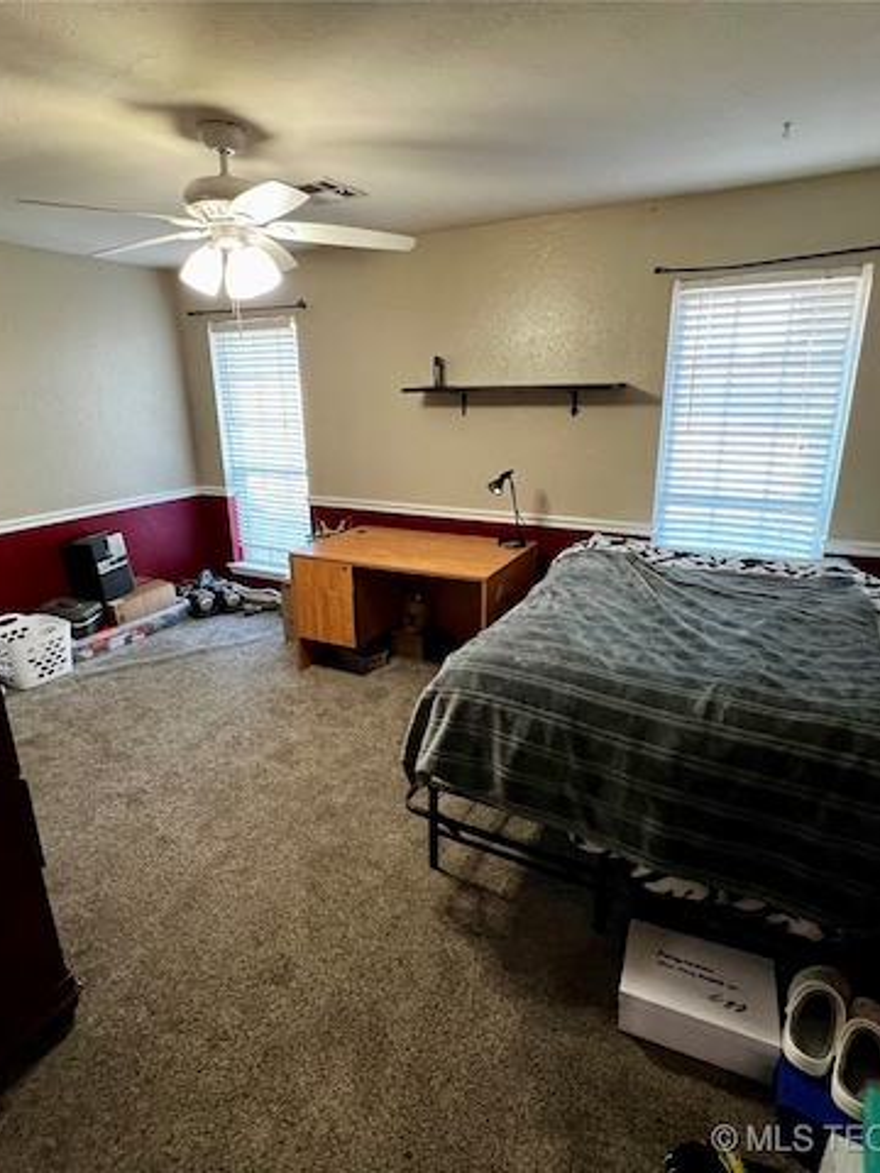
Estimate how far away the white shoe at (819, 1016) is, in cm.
137.5
